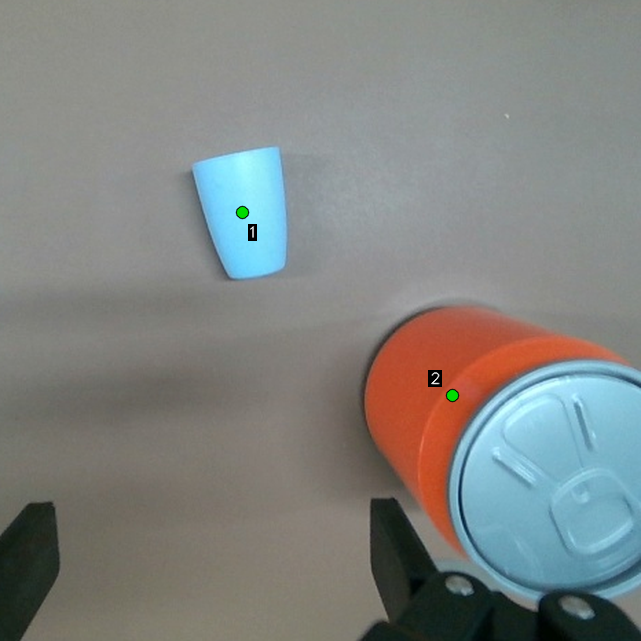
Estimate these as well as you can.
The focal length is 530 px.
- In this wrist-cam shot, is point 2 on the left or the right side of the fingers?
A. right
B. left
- A. right
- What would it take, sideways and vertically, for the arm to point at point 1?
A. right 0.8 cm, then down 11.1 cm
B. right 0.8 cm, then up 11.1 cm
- B. right 0.8 cm, then up 11.1 cm
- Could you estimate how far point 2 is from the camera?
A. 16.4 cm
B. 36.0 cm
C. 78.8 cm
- B. 36.0 cm
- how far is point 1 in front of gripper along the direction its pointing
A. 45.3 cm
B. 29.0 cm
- B. 29.0 cm
